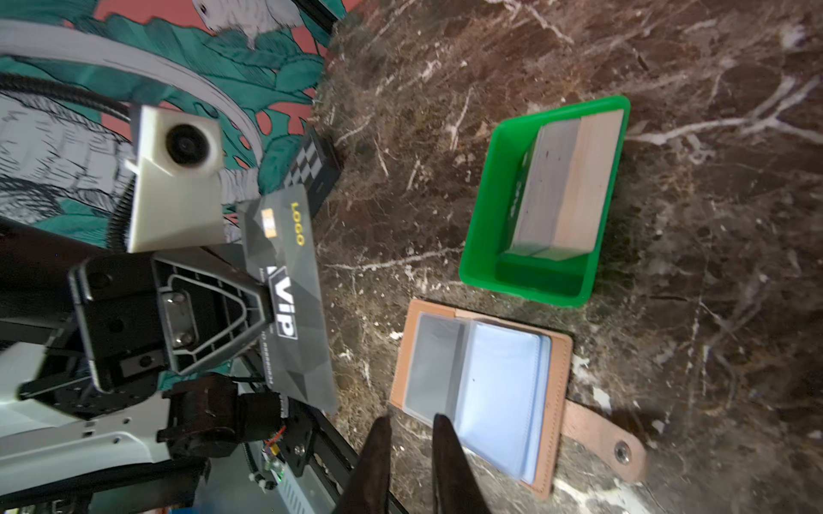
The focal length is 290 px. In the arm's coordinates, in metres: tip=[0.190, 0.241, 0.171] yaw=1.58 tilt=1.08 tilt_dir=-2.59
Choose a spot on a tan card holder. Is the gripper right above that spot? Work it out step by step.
Tan card holder: pixel (570, 420)
Where the gripper would land: (560, 410)
Gap right in the picture ≈ 0.003 m
Gap up in the picture ≈ -0.006 m
Picture right, in the arm's axes = (cos(yaw), sin(yaw)) = (cos(1.58), sin(1.58)) = (-0.009, 1.000)
Picture up, in the arm's axes = (-sin(yaw), cos(yaw)) = (-1.000, -0.009)
Move = gap right · picture right + gap up · picture up = 0.003 · (-0.009, 1.000) + (-0.006) · (-1.000, -0.009) = (0.006, 0.003) m
New position = tip + move = (0.190, 0.241) + (0.006, 0.003) = (0.196, 0.244) m
Length of the move = √(0.006² + 0.003²) = 0.007 m
Lined up (within 0.02 m)? 0.007 < 0.02, so yes
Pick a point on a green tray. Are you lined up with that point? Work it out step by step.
Green tray: pixel (558, 282)
Where the gripper would land: (560, 410)
Gap right in the picture ≈ 0.014 m
Gap up in the picture ≈ 0.083 m
Picture right, in the arm's axes = (cos(yaw), sin(yaw)) = (cos(1.58), sin(1.58)) = (-0.009, 1.000)
Picture up, in the arm's axes = (-sin(yaw), cos(yaw)) = (-1.000, -0.009)
Move = gap right · picture right + gap up · picture up = 0.014 · (-0.009, 1.000) + 0.083 · (-1.000, -0.009) = (-0.083, 0.013) m
New position = tip + move = (0.190, 0.241) + (-0.083, 0.013) = (0.107, 0.254) m
Length of the move = √((-0.083)² + 0.013²) = 0.084 m
Lined up (within 0.02 m)? 0.084 ≥ 0.02, so no
